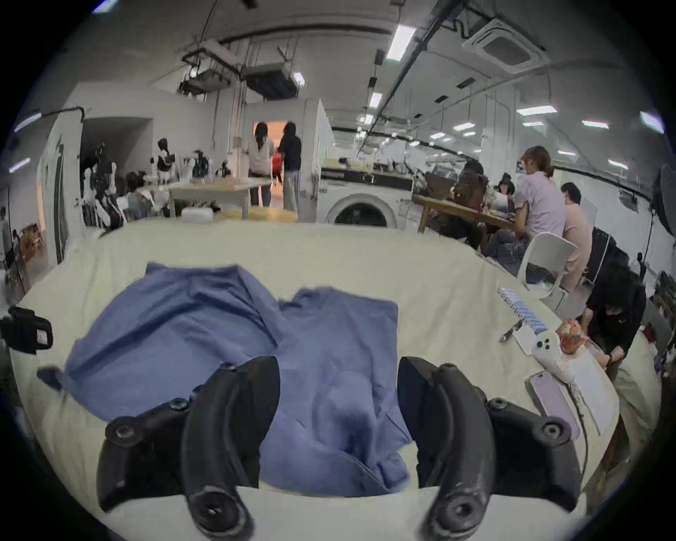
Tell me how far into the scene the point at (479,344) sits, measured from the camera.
28.6 centimeters.
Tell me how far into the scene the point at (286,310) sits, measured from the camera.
31.7 centimeters.
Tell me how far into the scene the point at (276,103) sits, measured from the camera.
439.5 centimeters.
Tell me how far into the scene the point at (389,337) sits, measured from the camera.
28.6 centimeters.
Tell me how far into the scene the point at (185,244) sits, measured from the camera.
56.4 centimeters.
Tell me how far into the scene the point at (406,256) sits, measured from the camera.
62.8 centimeters.
